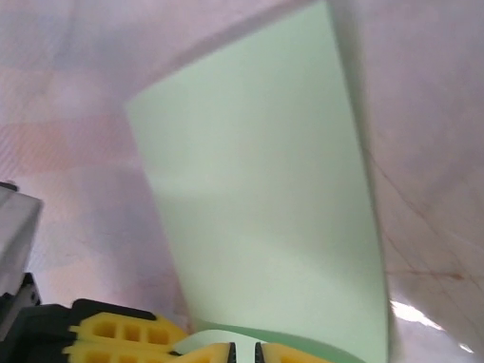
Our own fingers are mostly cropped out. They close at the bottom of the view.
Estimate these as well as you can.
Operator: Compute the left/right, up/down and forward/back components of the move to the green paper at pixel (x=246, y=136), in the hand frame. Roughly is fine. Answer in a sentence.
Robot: Relative to the gripper's fingertips, the green paper at pixel (x=246, y=136) is positioned 0 centimeters to the right, 4 centimeters up and 6 centimeters forward.
